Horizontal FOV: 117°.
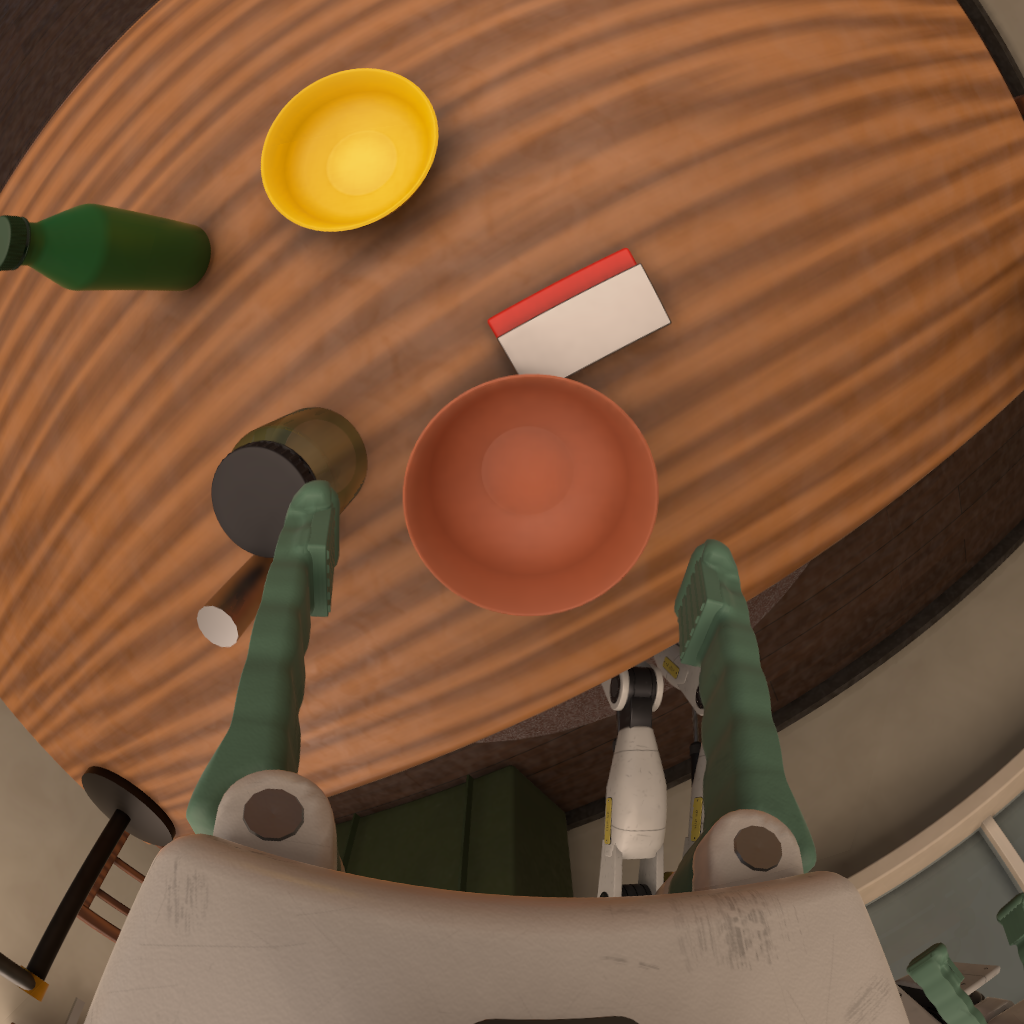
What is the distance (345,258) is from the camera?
1.188ft

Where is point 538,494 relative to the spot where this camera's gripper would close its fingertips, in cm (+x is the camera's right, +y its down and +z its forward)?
(2.2, -2.9, 25.3)

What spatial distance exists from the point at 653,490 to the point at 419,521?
17.1cm

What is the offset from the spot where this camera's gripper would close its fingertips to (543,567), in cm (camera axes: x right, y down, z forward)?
(2.5, 3.3, 24.2)

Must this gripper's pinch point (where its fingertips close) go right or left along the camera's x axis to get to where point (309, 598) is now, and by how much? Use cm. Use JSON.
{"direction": "left", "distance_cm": 6.0}

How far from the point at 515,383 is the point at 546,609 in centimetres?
17.0

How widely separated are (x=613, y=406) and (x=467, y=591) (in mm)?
173

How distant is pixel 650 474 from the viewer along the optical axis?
1.119 ft

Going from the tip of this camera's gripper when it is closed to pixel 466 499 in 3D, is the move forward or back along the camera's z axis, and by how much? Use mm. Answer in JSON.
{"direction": "forward", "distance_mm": 243}

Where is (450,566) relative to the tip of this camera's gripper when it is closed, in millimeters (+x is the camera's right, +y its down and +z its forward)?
(-49, 28, 205)

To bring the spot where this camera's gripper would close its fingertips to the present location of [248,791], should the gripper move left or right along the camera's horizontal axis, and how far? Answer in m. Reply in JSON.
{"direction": "left", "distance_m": 0.041}

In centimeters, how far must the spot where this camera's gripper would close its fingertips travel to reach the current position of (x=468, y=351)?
26.3

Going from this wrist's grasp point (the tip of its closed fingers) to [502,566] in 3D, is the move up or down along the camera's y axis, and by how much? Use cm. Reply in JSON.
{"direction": "down", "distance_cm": 3.2}

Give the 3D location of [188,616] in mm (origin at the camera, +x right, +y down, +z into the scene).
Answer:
(-374, 121, 487)

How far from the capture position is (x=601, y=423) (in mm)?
378

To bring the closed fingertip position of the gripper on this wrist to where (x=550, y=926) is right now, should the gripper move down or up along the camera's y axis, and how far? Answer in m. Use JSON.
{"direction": "down", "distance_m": 0.033}

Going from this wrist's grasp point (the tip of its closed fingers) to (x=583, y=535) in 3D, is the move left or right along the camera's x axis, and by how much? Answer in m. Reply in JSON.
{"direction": "right", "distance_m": 0.059}

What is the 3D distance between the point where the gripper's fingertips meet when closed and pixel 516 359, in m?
0.238

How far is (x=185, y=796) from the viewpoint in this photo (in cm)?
62.3

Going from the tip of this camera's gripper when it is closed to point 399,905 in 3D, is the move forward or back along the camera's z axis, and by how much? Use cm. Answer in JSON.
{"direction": "back", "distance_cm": 13.4}
